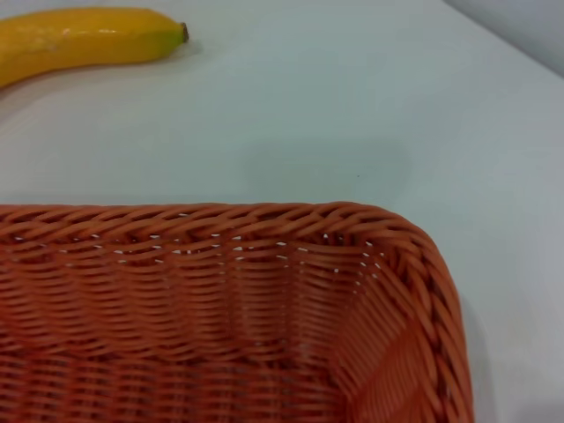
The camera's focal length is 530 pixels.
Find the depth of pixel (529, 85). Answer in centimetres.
35.6 cm, roughly.
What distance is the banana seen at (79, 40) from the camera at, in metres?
Looks like 0.353 m.
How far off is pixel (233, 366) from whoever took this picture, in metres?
Estimated at 0.247 m.
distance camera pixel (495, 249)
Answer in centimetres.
Its depth is about 29.3 cm.
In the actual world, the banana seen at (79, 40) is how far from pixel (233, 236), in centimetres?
Close to 22.4 cm.
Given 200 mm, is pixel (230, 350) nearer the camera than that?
No.
